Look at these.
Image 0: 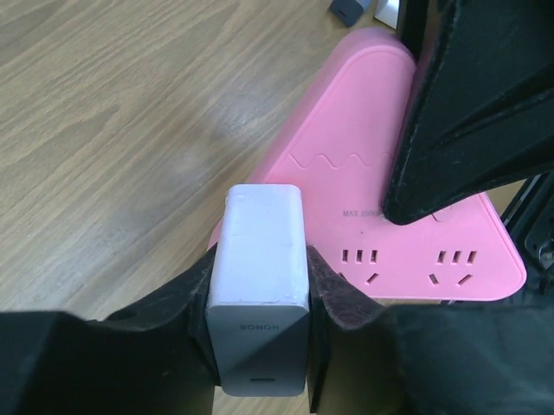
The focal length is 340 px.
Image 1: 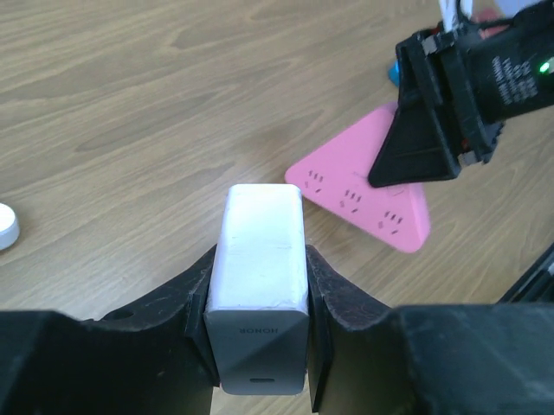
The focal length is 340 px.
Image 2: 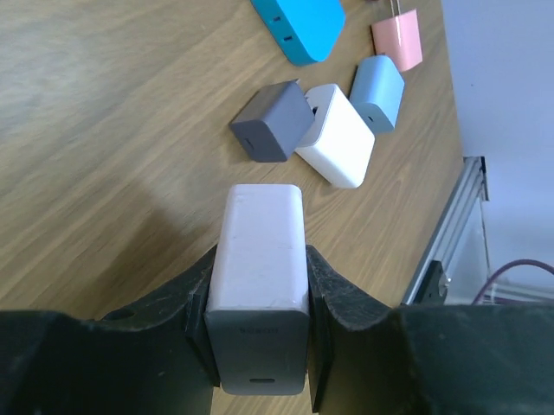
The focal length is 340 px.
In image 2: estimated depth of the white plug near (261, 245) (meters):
0.103
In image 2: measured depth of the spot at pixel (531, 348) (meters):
0.031
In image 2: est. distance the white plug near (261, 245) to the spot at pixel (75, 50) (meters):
0.102
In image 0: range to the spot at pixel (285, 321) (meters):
0.093
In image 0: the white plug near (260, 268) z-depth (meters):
0.098
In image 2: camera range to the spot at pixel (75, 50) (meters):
0.125
